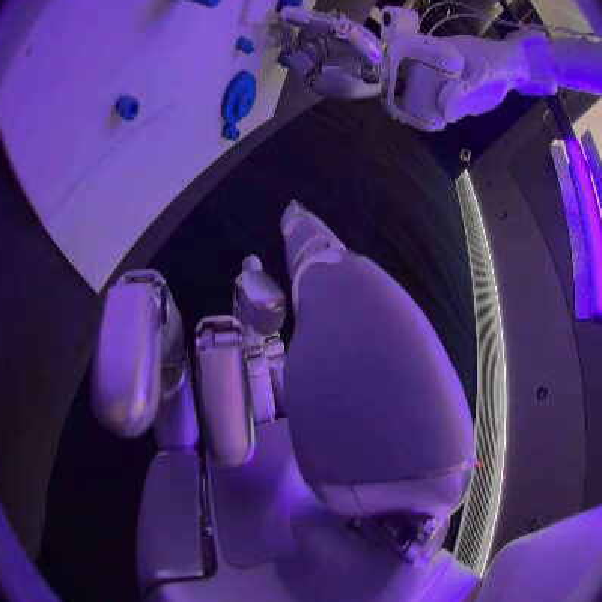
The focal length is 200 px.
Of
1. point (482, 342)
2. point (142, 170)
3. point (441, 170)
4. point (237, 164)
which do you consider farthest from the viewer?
point (441, 170)

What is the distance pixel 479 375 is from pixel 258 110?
1646 millimetres

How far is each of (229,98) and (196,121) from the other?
0.047 metres

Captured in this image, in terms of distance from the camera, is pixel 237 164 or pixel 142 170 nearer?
pixel 142 170

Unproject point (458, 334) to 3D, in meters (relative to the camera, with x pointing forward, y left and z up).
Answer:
(1.077, -1.018, -0.181)

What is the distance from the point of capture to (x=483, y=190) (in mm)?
1645

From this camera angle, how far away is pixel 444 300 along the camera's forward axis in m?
1.095

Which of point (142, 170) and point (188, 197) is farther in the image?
point (188, 197)

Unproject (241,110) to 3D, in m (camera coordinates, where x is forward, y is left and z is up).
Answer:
(0.213, 0.079, 0.196)

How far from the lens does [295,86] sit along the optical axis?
13.87 inches

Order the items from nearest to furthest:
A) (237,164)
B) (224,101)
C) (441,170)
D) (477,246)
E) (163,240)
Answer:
(224,101) → (163,240) → (237,164) → (477,246) → (441,170)

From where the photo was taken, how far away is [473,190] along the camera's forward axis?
1781mm

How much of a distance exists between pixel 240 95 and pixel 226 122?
0.042 meters

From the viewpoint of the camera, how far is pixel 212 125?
0.209m

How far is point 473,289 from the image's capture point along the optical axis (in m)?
1.352

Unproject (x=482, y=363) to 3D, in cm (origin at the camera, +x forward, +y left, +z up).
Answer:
(105.6, -126.5, -35.8)

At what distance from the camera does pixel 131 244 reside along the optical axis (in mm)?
185

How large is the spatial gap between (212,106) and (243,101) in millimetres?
41

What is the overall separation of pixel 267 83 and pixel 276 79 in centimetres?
2.6

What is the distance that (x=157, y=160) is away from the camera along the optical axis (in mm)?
158

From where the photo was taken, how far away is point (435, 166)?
1850 millimetres

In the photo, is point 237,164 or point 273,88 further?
point 237,164

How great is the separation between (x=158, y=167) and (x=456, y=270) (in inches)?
70.06
